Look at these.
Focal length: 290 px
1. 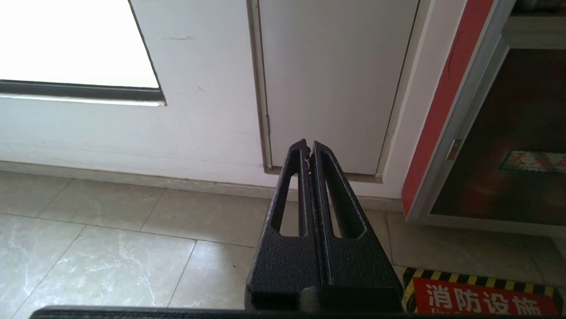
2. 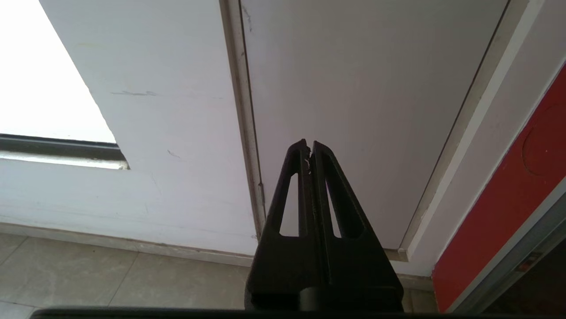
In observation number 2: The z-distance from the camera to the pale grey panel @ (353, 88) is 25.5 inches.
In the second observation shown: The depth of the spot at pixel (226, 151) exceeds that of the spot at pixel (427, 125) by 4.7 inches.
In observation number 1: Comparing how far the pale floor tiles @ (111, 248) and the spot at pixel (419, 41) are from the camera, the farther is the pale floor tiles @ (111, 248).
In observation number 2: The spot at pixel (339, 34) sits 22.8 inches from the camera.
